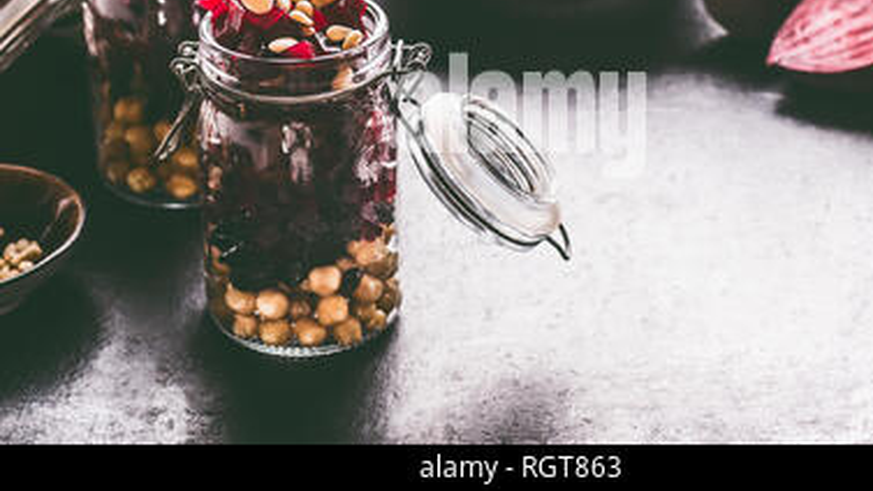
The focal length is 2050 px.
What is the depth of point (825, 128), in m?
0.90
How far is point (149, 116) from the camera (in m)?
0.85
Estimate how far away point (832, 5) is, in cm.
92.9
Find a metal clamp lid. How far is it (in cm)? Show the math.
Pixel: (487, 170)
Endpoints: (411, 98), (570, 258)
Apparent size = √((570 - 411)² + (258 - 98)²) = 226 px
True size ≈ 8.5 cm
Depth = focal length × true size / apparent size = 2050 × 8.5 / 226 = 77.1 cm
